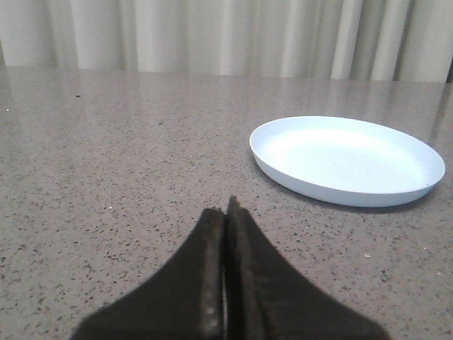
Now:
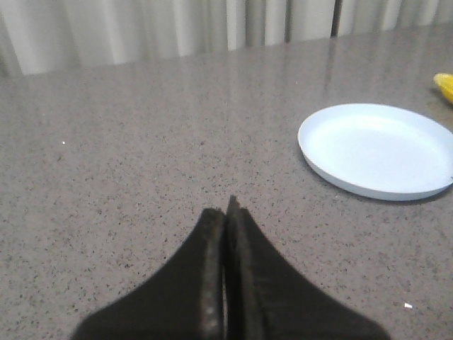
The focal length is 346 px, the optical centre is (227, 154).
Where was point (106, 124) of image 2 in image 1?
[206, 108]
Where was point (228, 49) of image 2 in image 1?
[331, 76]
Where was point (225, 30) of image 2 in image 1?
[332, 57]
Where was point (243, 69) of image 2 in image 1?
[347, 91]
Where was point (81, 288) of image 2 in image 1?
[166, 215]
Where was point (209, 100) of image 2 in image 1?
[311, 107]
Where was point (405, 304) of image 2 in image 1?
out of view
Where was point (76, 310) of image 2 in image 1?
[158, 231]
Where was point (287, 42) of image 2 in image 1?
[395, 80]
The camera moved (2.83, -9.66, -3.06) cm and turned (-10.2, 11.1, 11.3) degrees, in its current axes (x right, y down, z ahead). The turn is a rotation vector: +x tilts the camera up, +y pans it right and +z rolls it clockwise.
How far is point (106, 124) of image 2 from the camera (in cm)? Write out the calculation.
Match in image 1: (206, 108)
Lens distortion: small
With the camera's turn undone = (206, 108) rotated by (10.2, -11.1, -11.3) degrees = (119, 53)
Parallax in y = 53 - 124 = -71 px
Pixels from centre = 53 - 154 = -101 px
Depth = (focal length * move down - pixels from centre * move ahead) / parallax = (346 * (-9.66) - (-101) * (-3.06)) / (-71) = (-3342.36 - 309.06) / (-71) = -3651.42 / (-71) = 51.4 cm
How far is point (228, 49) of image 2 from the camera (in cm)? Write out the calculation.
Match in image 1: (331, 76)
Lens distortion: small
With the camera's turn undone = (331, 76) rotated by (10.2, -11.1, -11.3) degrees = (242, -1)
Parallax in y = -1 - 49 = -50 px
Pixels from centre = -1 - 154 = -155 px
Depth = (focal length * move down - pixels from centre * move ahead) / parallax = (346 * (-9.66) - (-155) * (-3.06)) / (-50) = (-3342.36 - 474.3) / (-50) = -3816.66 / (-50) = 76.3 cm
